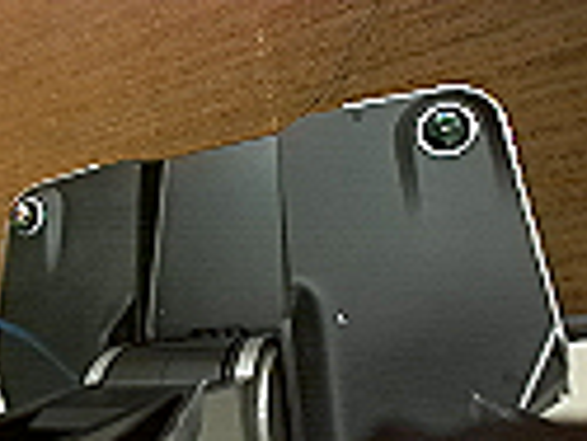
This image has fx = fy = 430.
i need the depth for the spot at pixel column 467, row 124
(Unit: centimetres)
41.7 centimetres.
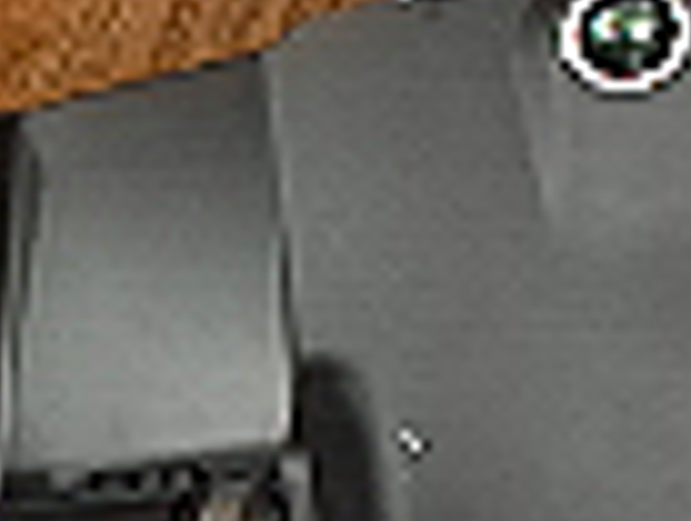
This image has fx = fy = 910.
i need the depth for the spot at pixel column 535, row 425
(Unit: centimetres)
41.0 centimetres.
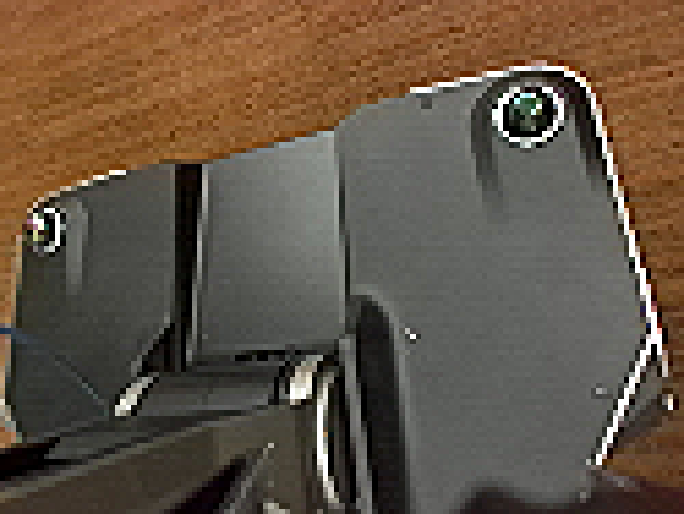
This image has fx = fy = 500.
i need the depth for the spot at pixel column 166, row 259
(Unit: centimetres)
52.1 centimetres.
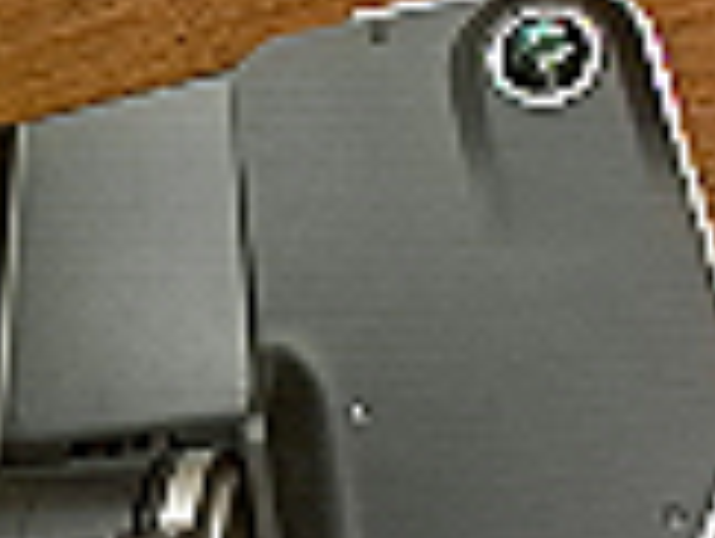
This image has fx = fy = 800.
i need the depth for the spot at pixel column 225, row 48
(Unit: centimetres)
75.8 centimetres.
